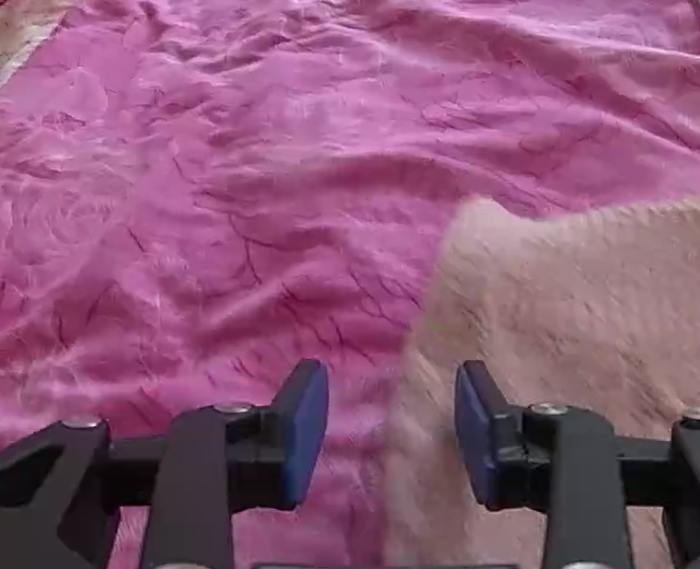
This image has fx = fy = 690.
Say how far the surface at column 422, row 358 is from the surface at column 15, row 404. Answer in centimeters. About 15.1 centimeters, straight-line.
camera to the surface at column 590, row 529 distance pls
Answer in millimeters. I'd say 70 millimeters.
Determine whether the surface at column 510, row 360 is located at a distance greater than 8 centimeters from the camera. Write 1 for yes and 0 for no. 1
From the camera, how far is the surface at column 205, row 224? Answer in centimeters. The surface at column 205, row 224 sits about 28.4 centimeters away.
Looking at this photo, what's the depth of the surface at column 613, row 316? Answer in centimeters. I'd estimate 20.1 centimeters.
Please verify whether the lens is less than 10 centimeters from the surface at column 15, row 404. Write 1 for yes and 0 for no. 0
